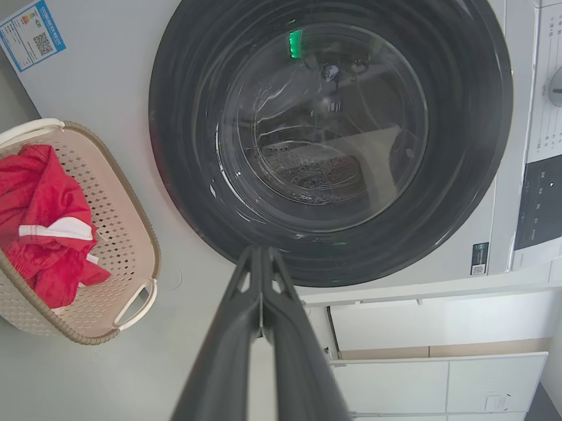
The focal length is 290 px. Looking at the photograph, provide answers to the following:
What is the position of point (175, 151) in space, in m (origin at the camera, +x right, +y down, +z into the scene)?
(-0.143, -0.080, 0.394)

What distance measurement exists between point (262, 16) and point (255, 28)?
0.015m

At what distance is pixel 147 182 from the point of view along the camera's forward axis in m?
0.449

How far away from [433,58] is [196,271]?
471 mm

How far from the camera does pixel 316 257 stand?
46.2cm

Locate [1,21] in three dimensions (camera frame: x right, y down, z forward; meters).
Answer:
(-0.372, -0.255, 0.363)

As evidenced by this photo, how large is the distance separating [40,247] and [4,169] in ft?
0.330

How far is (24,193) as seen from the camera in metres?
0.323

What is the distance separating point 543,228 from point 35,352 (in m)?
0.758

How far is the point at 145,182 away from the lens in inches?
17.68

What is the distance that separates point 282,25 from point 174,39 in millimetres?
133

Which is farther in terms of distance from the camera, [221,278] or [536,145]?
[221,278]

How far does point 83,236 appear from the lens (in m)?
0.374

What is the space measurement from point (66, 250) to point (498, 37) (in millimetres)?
553

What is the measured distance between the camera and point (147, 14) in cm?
35.5

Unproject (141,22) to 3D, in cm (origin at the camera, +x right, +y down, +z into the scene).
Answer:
(-17.3, -23.3, 35.9)

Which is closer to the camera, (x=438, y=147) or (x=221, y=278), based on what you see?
(x=438, y=147)

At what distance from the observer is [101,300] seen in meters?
0.445

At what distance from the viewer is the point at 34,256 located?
32.2 centimetres

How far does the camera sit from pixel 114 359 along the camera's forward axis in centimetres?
53.9
